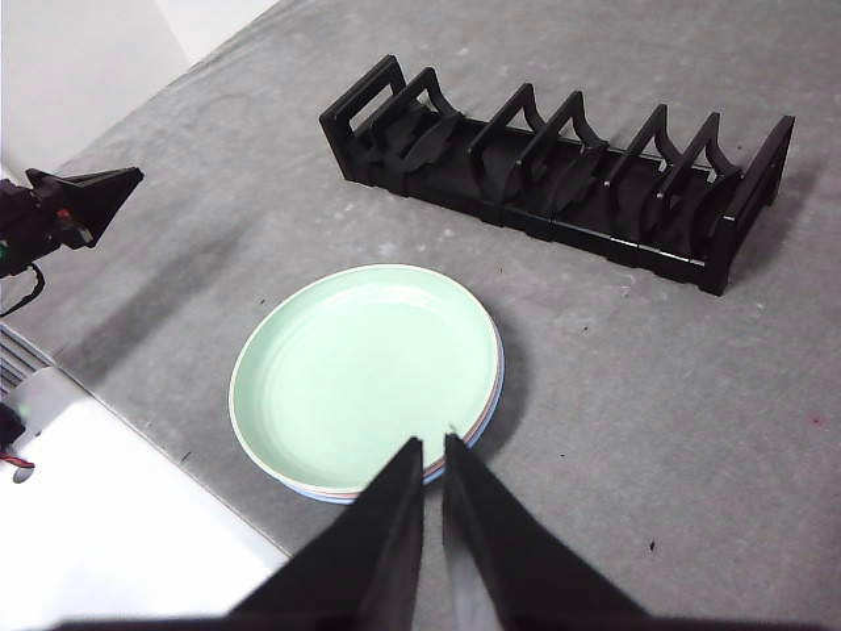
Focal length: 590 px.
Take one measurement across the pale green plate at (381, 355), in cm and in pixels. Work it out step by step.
Actual size ≈ 20.1 cm
Edge pixels: (232, 421), (495, 332)
Size in the image = √((495 - 232)² + (421 - 332)²) = 278 px
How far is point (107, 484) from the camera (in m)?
0.47
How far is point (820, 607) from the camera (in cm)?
31.1
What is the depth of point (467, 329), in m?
0.46
